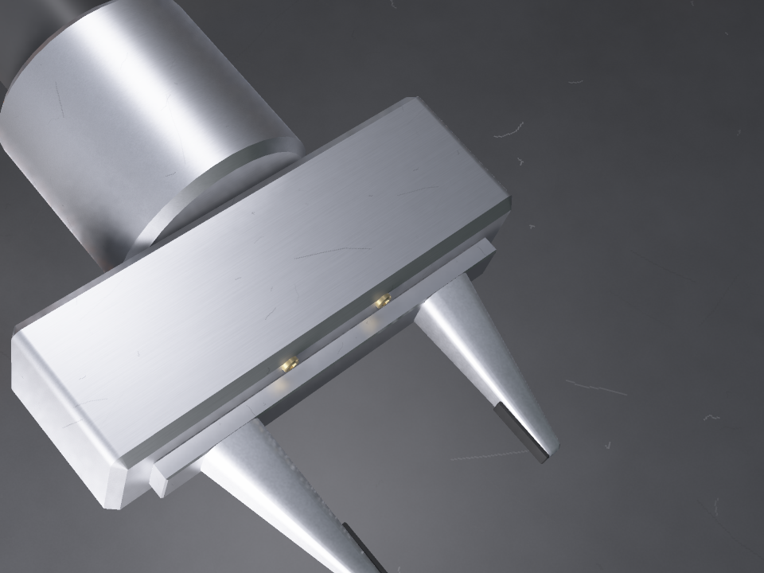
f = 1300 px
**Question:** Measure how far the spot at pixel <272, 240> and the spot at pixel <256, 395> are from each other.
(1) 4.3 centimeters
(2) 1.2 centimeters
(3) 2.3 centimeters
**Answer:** (1)

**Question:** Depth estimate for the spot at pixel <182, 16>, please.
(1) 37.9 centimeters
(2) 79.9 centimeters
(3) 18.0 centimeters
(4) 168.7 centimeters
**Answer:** (1)

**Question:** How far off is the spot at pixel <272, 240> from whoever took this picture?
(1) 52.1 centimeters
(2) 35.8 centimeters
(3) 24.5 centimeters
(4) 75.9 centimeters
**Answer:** (2)

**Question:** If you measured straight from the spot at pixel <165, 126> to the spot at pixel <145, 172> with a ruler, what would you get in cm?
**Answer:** 1.4 centimeters.

